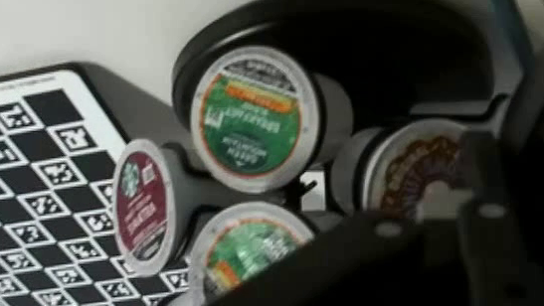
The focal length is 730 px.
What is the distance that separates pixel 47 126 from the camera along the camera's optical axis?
0.348 meters

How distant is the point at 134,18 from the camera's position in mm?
294

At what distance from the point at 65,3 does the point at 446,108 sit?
16.1cm

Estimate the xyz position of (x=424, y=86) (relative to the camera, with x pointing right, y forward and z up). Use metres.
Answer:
(0.064, 0.302, 0.028)

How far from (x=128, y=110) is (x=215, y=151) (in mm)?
104

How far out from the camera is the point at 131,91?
34.1 cm

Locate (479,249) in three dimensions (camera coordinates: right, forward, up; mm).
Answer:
(31, 109, -15)

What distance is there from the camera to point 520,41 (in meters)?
0.275

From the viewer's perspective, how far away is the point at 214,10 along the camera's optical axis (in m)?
0.290

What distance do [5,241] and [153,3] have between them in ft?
0.630

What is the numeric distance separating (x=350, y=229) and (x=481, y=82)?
20.2cm

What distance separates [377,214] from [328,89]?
0.148 m

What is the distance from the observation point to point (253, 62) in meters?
0.258

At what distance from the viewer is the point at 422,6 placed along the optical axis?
275mm

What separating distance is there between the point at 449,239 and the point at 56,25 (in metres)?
0.218

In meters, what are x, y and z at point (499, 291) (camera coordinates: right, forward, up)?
(0.030, 0.096, -0.019)

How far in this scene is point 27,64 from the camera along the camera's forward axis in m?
0.324

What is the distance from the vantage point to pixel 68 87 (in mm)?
329
